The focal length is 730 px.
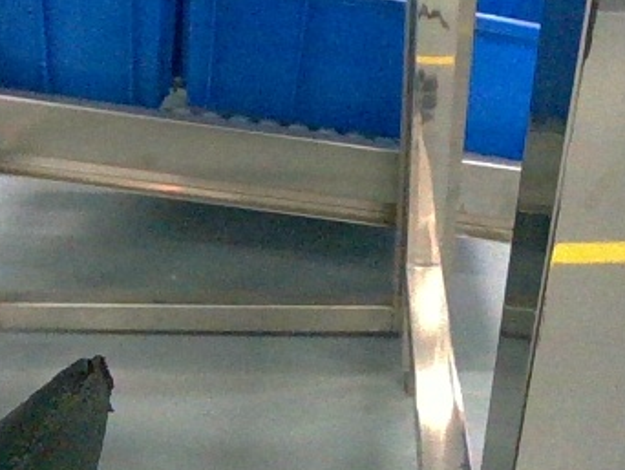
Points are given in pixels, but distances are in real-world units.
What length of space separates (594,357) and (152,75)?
0.73 m

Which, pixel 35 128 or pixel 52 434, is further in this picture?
pixel 35 128

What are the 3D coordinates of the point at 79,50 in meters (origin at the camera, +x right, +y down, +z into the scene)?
(-0.267, -0.212, 0.839)

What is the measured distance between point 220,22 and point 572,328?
0.69 m

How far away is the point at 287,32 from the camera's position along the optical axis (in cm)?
82.5

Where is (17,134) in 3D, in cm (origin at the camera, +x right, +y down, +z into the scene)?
(-34.1, -11.7, 85.1)

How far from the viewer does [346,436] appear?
836 mm

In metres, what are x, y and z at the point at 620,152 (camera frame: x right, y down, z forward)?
(0.075, -0.020, 0.175)

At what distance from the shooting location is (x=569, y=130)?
17.2 centimetres

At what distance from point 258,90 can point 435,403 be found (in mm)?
436

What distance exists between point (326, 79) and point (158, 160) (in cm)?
21.8

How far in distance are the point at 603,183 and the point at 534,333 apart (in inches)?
1.97

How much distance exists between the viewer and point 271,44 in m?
0.83

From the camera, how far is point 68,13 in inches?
32.07

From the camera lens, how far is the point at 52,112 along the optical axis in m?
0.83

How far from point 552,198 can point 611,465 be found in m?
0.10

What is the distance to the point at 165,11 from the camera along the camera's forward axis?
81.8cm

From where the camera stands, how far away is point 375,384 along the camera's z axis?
2.961 feet

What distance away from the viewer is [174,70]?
0.89 metres
